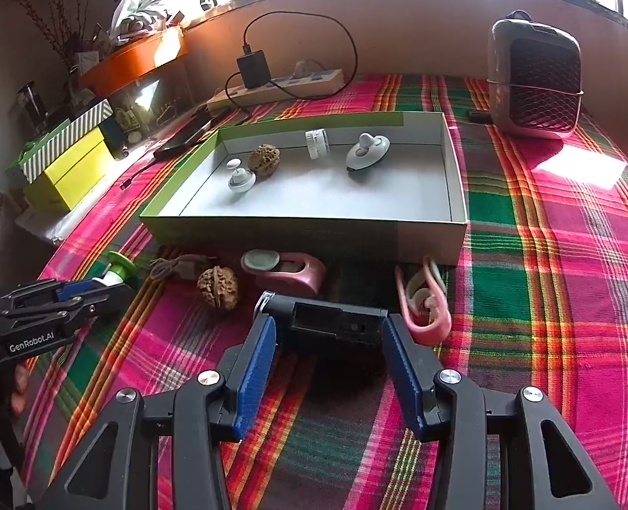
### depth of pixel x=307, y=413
0.125 metres

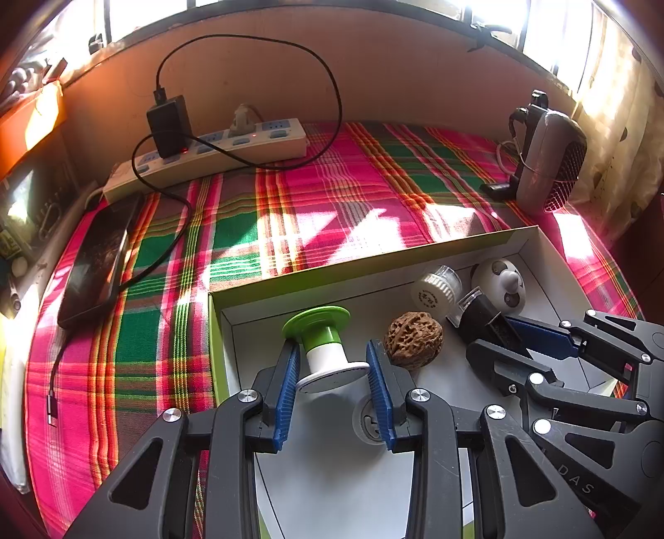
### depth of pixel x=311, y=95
0.301 metres

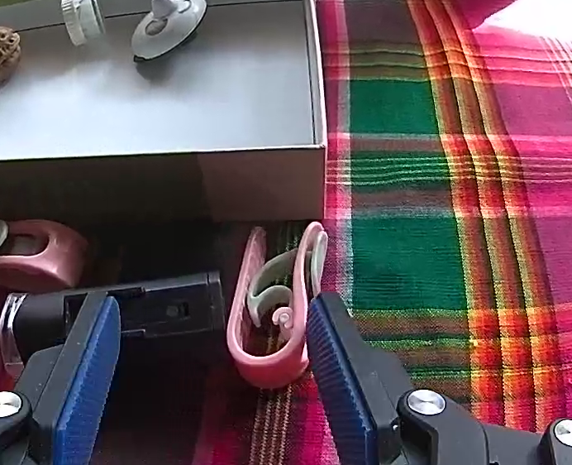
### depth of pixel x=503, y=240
0.165 metres

